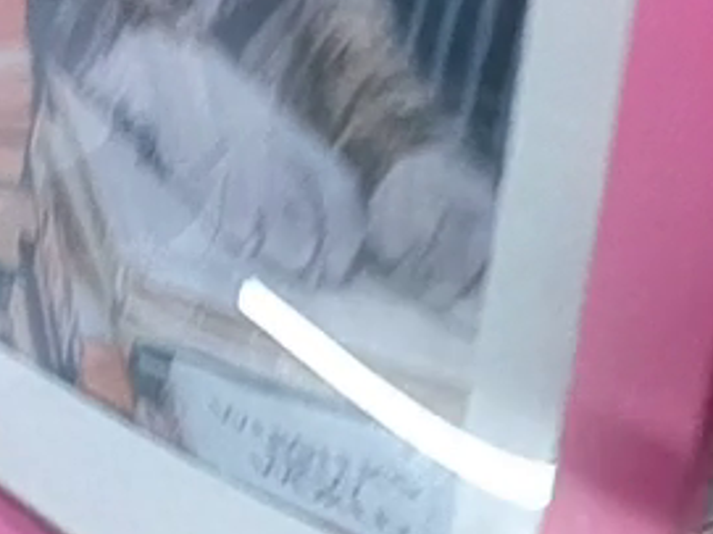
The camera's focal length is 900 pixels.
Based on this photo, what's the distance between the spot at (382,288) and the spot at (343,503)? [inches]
1.8 in.
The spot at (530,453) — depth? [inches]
5.7 in.
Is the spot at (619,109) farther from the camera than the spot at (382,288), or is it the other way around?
The spot at (382,288).
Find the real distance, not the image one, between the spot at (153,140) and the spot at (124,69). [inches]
0.7 in.
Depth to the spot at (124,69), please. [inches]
7.6 in.
